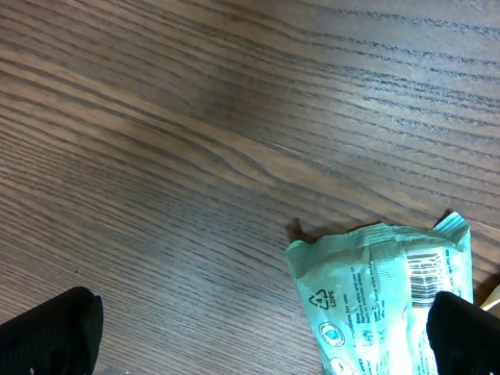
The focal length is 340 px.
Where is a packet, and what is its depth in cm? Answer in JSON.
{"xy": [372, 274], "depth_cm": 15.1}
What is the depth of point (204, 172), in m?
0.167
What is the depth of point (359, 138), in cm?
15.4
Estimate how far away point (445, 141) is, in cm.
15.0
